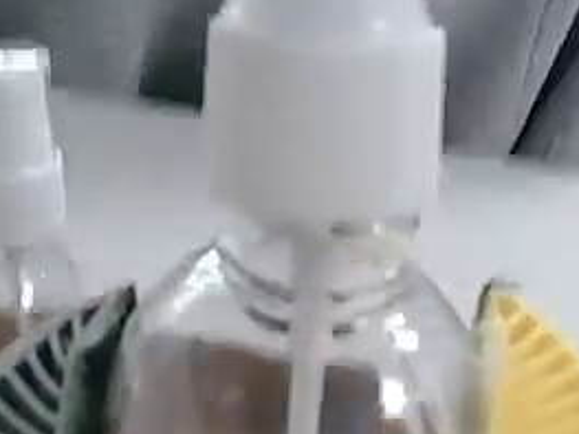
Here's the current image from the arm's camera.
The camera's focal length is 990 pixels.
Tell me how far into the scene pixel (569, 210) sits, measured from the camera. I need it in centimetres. Approx. 56.8cm
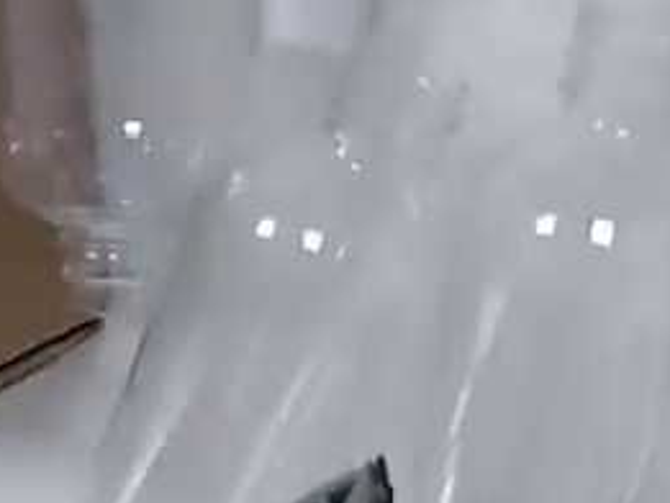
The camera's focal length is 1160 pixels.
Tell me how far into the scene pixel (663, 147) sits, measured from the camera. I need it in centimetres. Approx. 17.7cm
